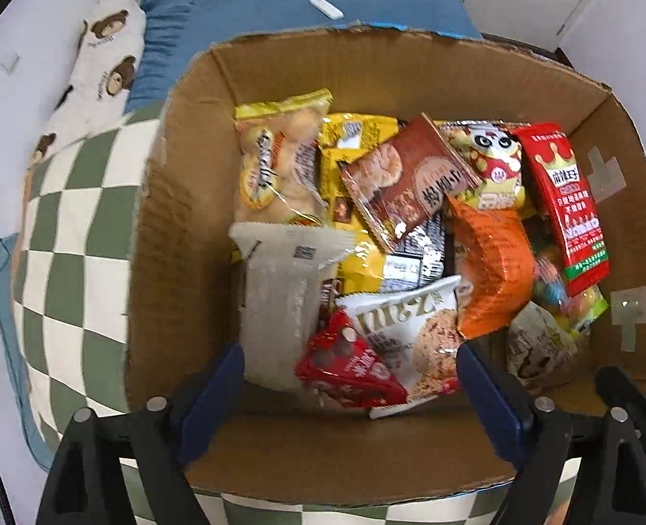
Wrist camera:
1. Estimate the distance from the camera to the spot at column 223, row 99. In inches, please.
7.4 in.
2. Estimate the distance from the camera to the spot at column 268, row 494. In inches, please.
3.6 in.
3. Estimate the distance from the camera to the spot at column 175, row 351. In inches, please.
5.7 in.
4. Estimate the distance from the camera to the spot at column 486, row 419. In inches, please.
3.0 in.
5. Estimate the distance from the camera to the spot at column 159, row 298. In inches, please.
5.4 in.
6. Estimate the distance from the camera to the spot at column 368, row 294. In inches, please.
7.3 in.
